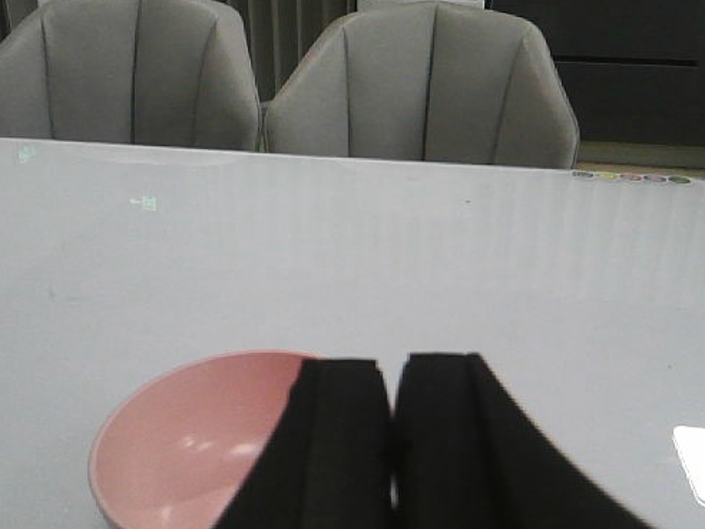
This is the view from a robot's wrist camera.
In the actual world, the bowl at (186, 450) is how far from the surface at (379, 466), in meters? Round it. 0.31 meters
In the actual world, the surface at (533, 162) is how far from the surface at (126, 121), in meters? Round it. 0.68 meters
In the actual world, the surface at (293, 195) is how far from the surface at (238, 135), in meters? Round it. 0.35 meters
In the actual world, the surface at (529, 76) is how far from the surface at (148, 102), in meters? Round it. 0.62 meters
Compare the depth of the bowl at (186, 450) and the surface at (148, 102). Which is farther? The surface at (148, 102)
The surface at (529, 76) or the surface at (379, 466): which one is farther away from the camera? The surface at (529, 76)
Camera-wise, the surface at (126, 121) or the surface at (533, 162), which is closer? The surface at (533, 162)
